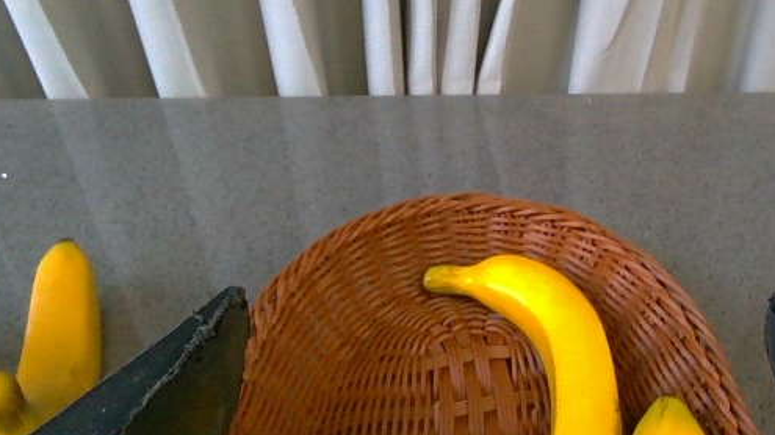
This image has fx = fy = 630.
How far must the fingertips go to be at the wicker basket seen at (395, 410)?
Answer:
I'd put it at 25.0 cm.
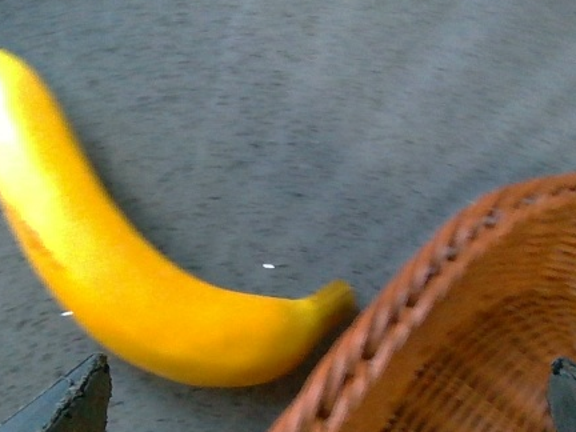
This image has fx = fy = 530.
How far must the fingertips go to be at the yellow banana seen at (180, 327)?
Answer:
I'd put it at 9.7 cm.
